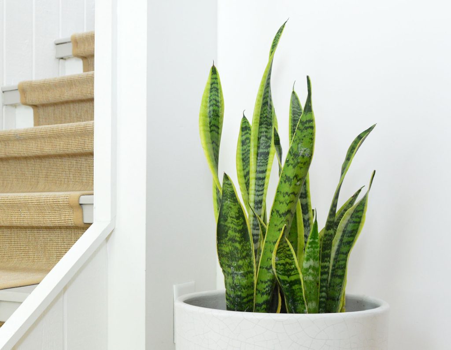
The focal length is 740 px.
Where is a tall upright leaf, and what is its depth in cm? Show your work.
Position in the image: (285, 199)
Opposite edges: (256, 309), (308, 78)
Apparent size = sqrt((308 - 256)^2 + (309 - 78)^2) = 237 px
Physical size: about 37.5 cm
Depth = focal length * physical size / apparent size = 740 * 37.5 / 237 = 117.1 cm
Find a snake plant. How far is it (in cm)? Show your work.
Position in the image: (291, 222)
Opposite edges: (278, 31), (300, 311)
Apparent size = sqrt((300 - 278)^2 + (311 - 31)^2) = 281 px
Physical size: about 47.3 cm
Depth = focal length * physical size / apparent size = 740 * 47.3 / 281 = 124.6 cm
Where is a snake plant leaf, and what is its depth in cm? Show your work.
Position in the image: (261, 144)
Opposite edges: (256, 252), (283, 25)
Apparent size = sqrt((283 - 256)^2 + (252 - 25)^2) = 229 px
Physical size: about 40.6 cm
Depth = focal length * physical size / apparent size = 740 * 40.6 / 229 = 131.2 cm
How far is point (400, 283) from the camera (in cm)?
142.6
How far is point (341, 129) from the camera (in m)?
1.51
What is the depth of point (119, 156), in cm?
150.2
